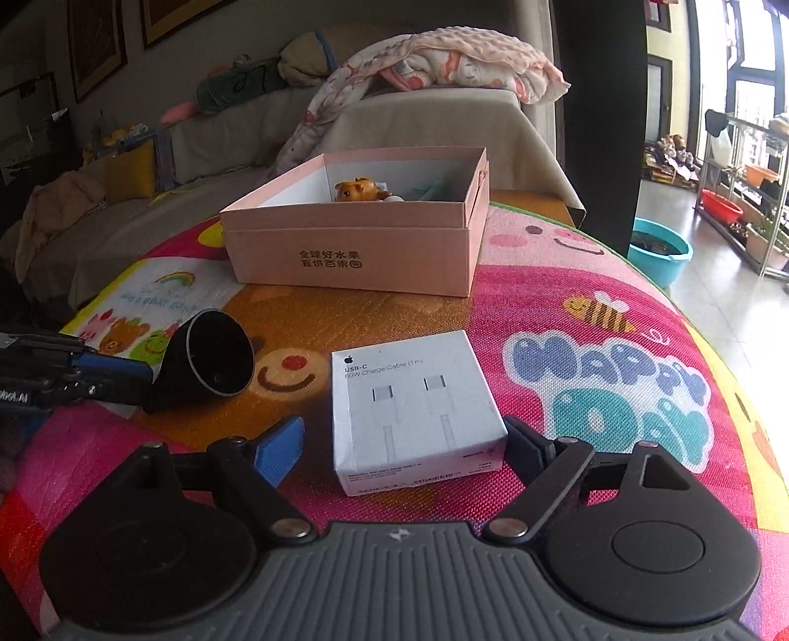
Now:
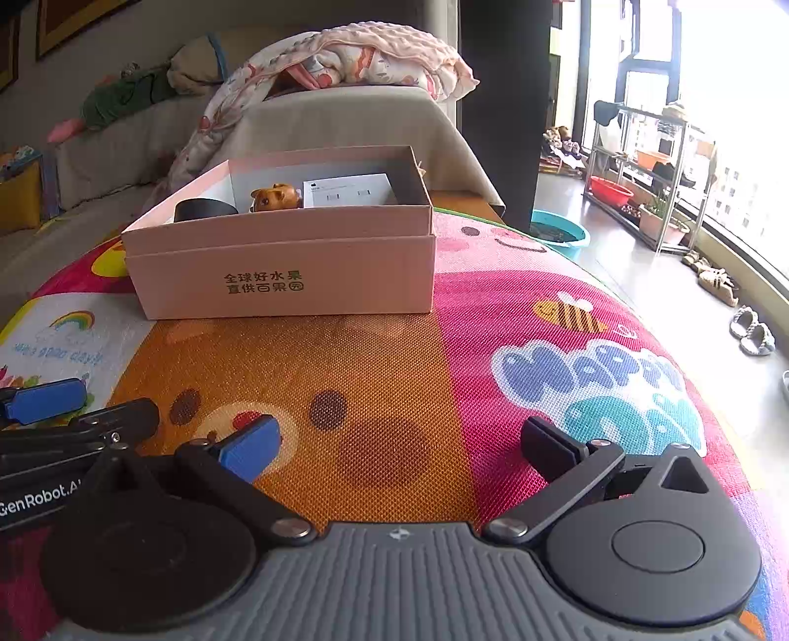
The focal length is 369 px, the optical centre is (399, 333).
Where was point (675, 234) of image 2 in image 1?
[779, 258]
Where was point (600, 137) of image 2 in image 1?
[712, 149]
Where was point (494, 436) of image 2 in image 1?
hidden
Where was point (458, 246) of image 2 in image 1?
[516, 243]
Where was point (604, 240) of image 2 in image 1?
[710, 258]
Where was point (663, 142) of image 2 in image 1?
[772, 158]
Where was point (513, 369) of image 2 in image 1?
[522, 351]
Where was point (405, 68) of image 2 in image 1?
[493, 72]
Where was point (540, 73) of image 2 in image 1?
[637, 78]
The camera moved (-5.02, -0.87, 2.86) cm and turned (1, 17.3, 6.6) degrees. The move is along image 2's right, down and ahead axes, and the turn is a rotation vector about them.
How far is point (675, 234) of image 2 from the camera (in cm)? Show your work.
Match in image 1: (779, 258)
Lens distortion: too large to triangulate
Estimated depth ~ 157.5 cm
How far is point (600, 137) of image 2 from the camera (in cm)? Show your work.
Match in image 1: (712, 149)
Lens distortion: too large to triangulate
Estimated depth ~ 200.0 cm
